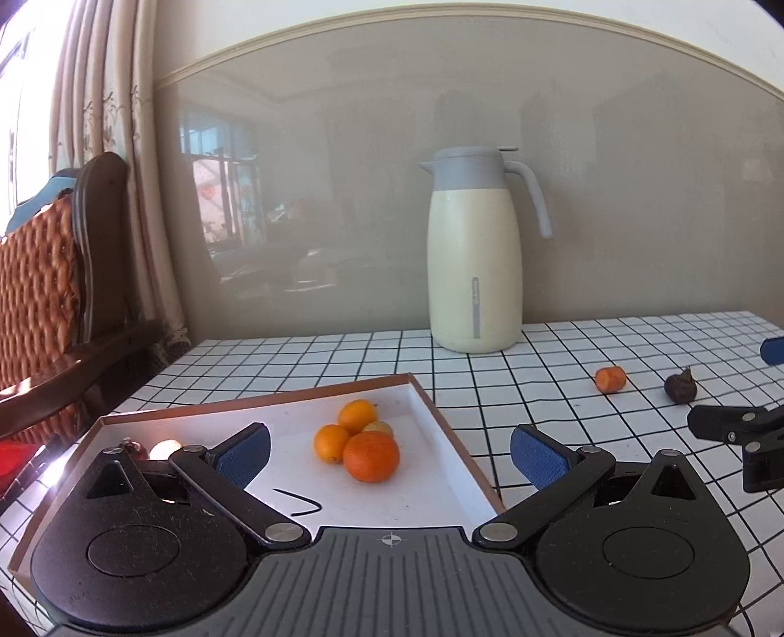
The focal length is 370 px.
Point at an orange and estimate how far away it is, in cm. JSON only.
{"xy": [371, 454], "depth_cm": 25.9}
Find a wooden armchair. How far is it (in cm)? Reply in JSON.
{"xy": [91, 375], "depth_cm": 40.8}
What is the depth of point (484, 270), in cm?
44.4
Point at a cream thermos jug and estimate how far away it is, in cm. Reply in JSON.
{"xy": [475, 259], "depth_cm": 44.2}
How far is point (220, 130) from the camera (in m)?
0.538
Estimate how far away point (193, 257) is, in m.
0.627
